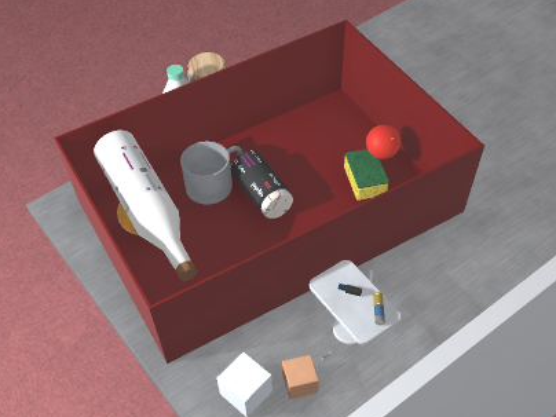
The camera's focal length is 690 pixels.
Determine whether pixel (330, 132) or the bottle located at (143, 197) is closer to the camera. the bottle located at (143, 197)
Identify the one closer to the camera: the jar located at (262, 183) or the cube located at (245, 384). the cube
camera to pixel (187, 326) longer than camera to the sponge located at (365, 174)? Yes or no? no
